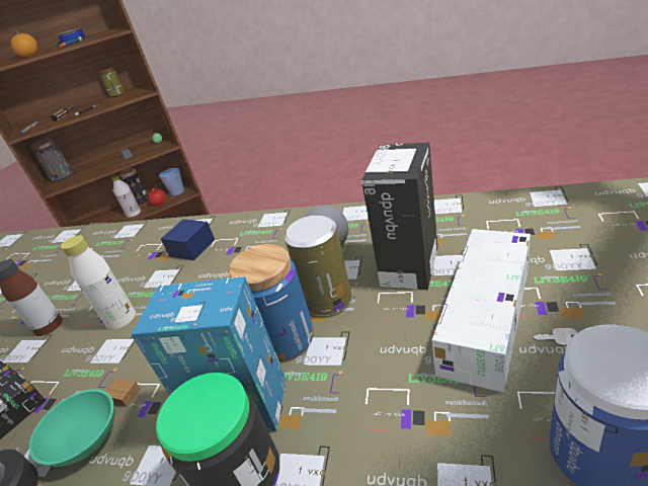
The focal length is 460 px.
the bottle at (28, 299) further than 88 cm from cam nope
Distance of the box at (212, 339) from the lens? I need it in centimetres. about 41.0 cm
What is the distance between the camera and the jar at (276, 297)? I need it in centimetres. about 50.8 cm
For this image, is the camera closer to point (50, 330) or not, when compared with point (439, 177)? yep
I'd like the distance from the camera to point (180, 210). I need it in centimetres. about 220.9 cm
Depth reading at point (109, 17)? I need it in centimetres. about 174.7 cm
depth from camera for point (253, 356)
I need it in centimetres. about 44.7 cm
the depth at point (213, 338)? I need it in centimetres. about 40.9 cm
